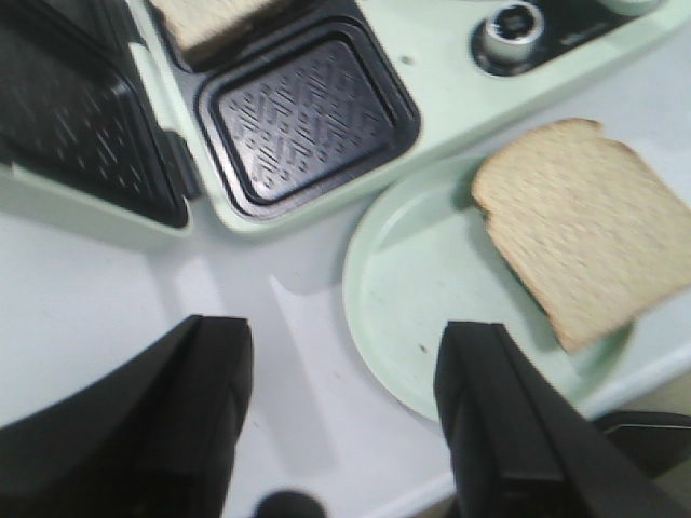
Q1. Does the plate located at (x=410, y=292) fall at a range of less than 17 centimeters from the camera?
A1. No

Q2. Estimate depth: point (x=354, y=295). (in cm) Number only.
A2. 36.8

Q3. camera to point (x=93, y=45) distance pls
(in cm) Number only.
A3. 31.9

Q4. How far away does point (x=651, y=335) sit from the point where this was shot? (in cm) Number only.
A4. 35.2

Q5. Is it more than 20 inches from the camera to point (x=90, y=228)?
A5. No

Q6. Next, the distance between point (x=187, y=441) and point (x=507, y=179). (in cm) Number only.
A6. 31.9

